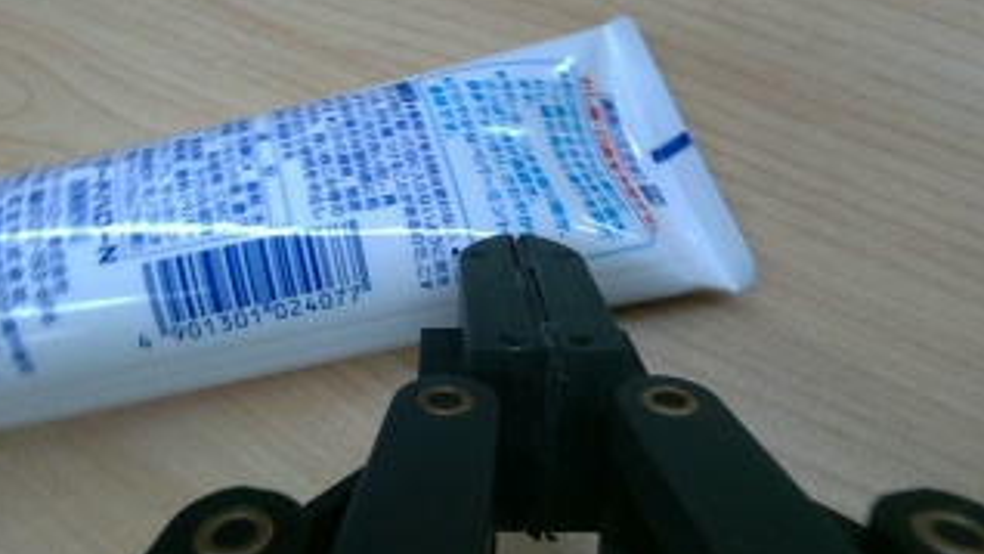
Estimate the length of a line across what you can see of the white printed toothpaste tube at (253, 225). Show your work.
Actual span ≈ 4.7 cm
Edge pixels: (234, 123), (280, 369)
Span in pixels = √((280 - 234)² + (369 - 123)²) = 250 px
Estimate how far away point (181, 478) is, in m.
0.116
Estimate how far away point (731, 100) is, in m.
0.139
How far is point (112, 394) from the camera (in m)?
0.114
